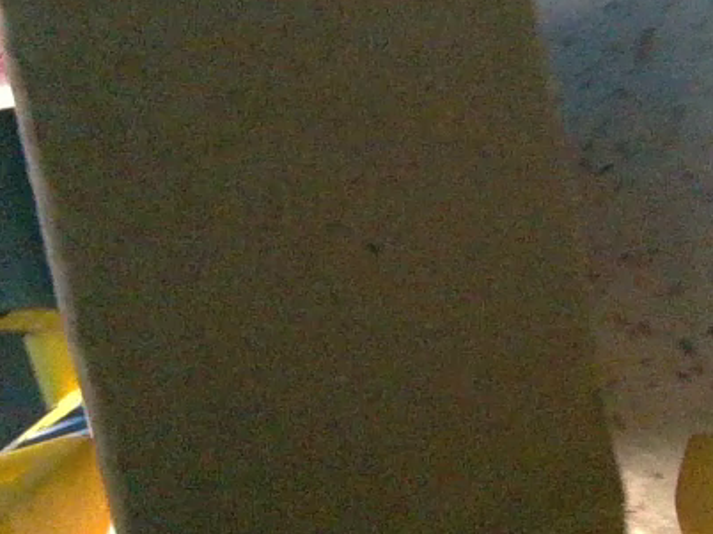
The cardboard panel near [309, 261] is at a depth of 3 in.
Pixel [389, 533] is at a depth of 3 in.
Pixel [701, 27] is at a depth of 4 in.
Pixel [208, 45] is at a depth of 3 in.
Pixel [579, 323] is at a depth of 3 in.
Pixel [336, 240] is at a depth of 3 in.
